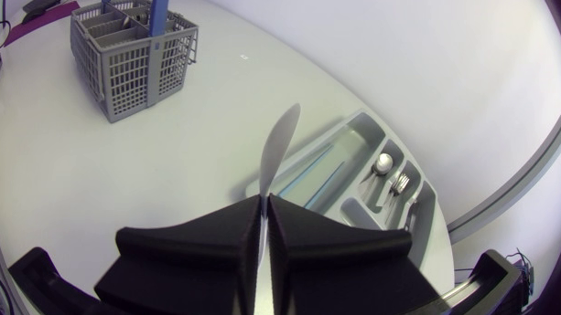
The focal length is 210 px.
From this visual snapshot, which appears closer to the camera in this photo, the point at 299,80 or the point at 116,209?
the point at 116,209

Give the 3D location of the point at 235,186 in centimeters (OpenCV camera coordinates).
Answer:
(-5.6, 3.7, 25.7)

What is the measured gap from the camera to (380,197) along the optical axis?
1.097 feet

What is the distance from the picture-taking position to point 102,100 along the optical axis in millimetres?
195

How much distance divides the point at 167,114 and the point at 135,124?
53 millimetres

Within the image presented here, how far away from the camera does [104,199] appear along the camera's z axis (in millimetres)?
165

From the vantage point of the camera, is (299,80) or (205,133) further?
(299,80)

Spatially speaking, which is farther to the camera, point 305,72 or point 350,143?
point 305,72

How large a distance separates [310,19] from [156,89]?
1.894 ft

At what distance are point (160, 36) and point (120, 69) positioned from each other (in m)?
0.063

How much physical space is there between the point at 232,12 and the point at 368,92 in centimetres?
62.9

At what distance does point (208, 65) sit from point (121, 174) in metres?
0.296

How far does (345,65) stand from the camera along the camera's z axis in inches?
24.28

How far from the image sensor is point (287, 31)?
2.122ft

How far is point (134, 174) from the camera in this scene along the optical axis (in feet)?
0.654

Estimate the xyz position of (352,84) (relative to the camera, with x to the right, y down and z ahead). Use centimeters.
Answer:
(24.6, -24.1, 63.8)

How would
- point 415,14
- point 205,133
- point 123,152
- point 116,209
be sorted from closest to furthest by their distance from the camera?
point 116,209, point 123,152, point 205,133, point 415,14

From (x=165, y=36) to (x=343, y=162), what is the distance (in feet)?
1.163

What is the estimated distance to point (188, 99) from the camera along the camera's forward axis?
0.308 meters

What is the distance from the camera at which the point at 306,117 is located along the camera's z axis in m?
0.420

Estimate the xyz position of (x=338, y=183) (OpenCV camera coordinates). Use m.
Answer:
(0.097, 0.043, 0.339)

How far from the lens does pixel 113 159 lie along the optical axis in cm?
19.4

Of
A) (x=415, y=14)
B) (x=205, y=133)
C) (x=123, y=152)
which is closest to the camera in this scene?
(x=123, y=152)
